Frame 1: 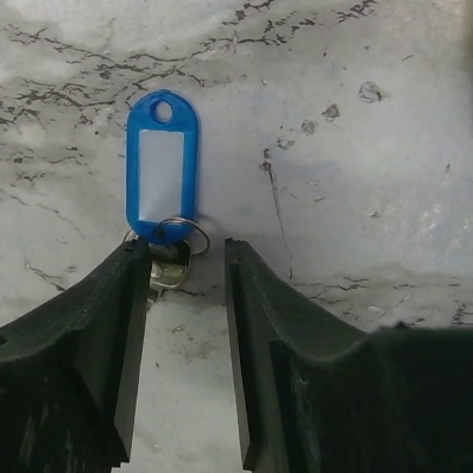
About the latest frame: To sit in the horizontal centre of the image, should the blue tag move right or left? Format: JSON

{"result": "right"}

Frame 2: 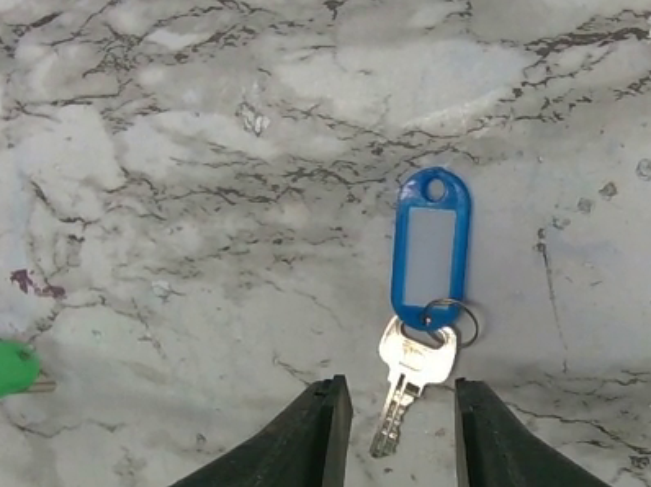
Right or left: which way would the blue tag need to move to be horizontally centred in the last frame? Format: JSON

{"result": "left"}

